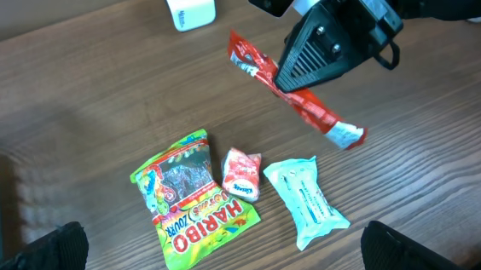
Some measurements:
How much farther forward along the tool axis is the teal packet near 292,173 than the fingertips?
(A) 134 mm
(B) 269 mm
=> (B) 269 mm
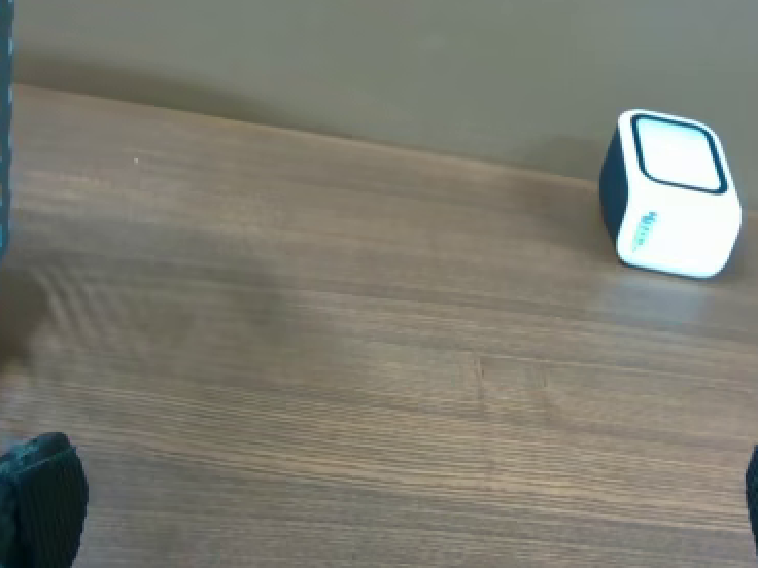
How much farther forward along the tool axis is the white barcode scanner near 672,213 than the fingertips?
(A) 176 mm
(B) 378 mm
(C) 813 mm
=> (B) 378 mm
